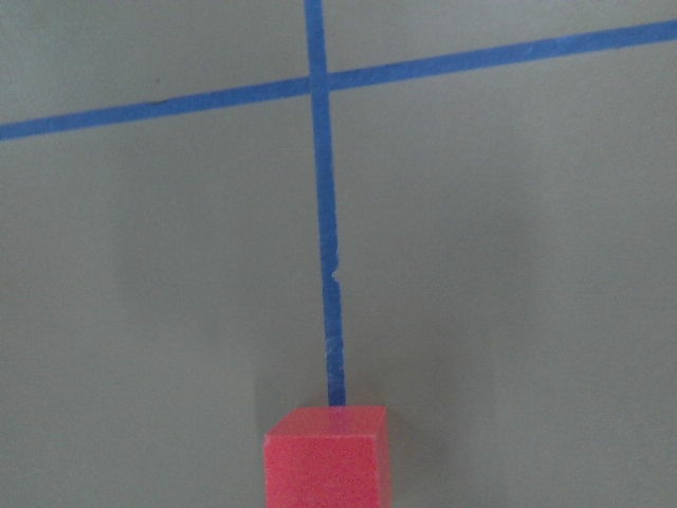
Of point (127, 148) and point (610, 96), which one is farther from the camera? Point (127, 148)
What's the distance from my viewpoint to point (548, 135)? Approximately 24.8 cm
Who's closer to the camera, point (121, 255) or point (597, 75)? Point (597, 75)
Not the pixel distance, the real one: how far is point (548, 135) from point (610, 96)? Approximately 3.5 cm
distance camera point (508, 276) Approximately 24.8 cm
what is distance of point (38, 429) to the camera Approximately 29.2 cm
Measure point (597, 75) to point (121, 255), straight line. Approximately 27.7 cm
